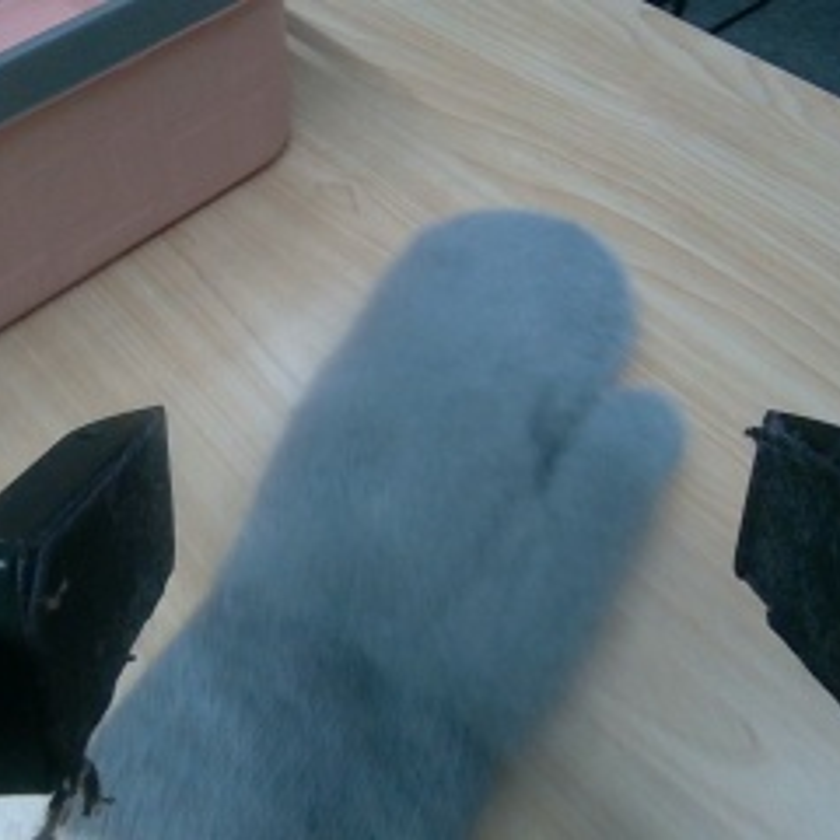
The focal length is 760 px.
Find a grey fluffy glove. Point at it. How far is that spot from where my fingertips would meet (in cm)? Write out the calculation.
Where the fingertips would meet: pixel (440, 463), depth ≈ 11.2 cm
Grey fluffy glove: pixel (358, 677), depth ≈ 17.3 cm
Ahead = object depth − fingertip depth = 17.3 − 11.2 = 6.1 cm
Right of the fingertips ≈ -1.4 cm
Down from the fingertips ≈ 5.2 cm
Straight-line distance = √(ahead² + right² + down²) = √(6.1² + (-1.4)² + 5.2²) = 8.1 cm
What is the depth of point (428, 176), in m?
0.299
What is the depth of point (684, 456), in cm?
23.4
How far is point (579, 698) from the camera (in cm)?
19.7
